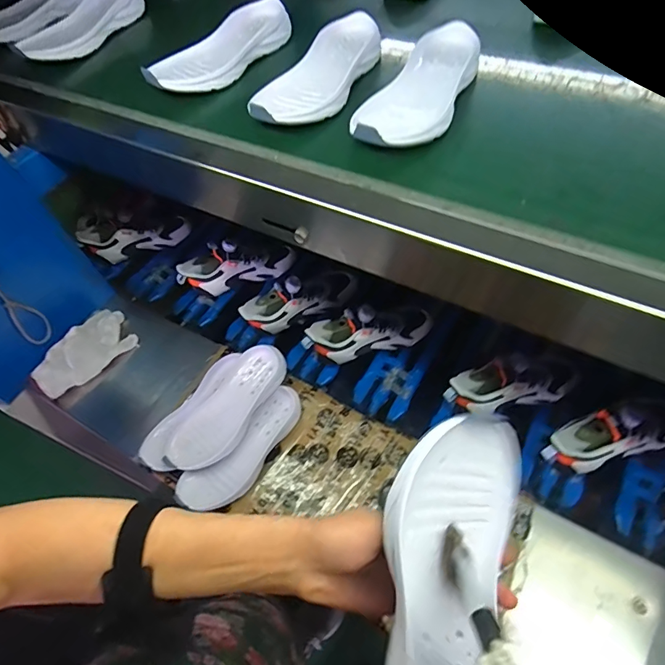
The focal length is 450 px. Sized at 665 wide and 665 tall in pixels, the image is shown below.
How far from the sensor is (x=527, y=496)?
0.642 m

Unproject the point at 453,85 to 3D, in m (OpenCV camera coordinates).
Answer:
(0.132, -0.270, 0.491)

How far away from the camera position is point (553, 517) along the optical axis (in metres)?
0.618

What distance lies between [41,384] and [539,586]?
815 mm

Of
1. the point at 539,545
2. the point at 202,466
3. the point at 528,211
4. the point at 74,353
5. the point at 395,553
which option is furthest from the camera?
the point at 74,353

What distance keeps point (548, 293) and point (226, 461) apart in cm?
57.8

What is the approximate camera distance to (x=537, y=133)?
47.3 centimetres

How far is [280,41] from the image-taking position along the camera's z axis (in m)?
0.611

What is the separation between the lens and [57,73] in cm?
65.5

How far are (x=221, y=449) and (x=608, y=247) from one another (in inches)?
21.87

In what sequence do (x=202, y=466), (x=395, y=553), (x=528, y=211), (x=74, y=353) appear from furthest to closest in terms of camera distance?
(x=74, y=353)
(x=202, y=466)
(x=528, y=211)
(x=395, y=553)

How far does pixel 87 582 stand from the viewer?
0.323m

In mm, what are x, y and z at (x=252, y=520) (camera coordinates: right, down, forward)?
(-60, 142, 339)

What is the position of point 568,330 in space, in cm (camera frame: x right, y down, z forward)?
(38.0, -0.2, 72.3)

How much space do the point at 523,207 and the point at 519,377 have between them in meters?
0.332

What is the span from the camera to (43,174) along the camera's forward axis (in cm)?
69.2

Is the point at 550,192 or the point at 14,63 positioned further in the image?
the point at 14,63

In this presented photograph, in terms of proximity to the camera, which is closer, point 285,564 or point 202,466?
point 285,564

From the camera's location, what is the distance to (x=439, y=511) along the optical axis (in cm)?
31.6

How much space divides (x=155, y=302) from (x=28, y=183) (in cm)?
31.7

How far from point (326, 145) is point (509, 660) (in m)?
0.480

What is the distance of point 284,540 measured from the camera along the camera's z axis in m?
0.331
